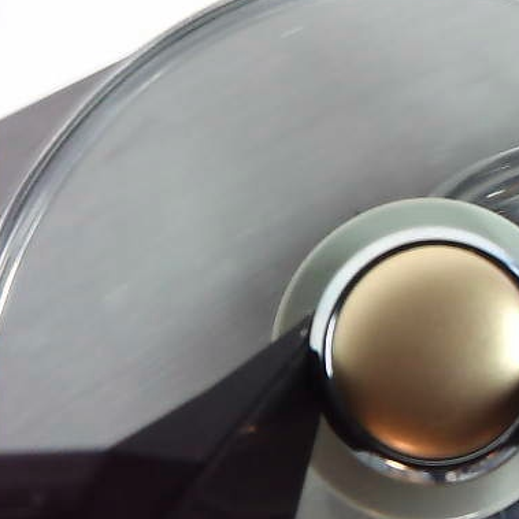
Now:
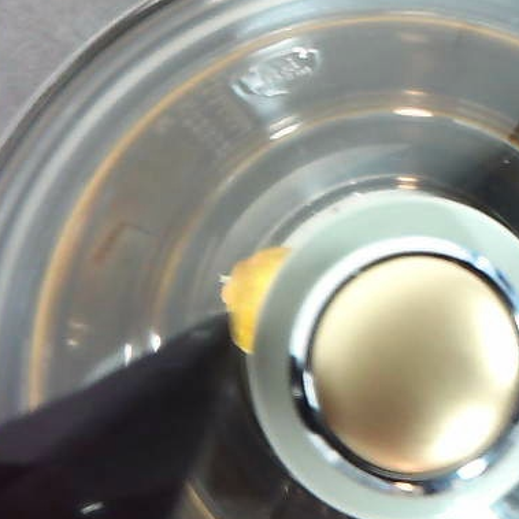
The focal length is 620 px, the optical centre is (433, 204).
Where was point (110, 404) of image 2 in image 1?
on the gripper
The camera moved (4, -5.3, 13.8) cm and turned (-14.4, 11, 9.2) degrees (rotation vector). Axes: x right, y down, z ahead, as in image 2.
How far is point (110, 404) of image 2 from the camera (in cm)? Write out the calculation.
Same point in image 1: it moves with the camera, so can't triangulate
Estimated depth ≈ 9.2 cm
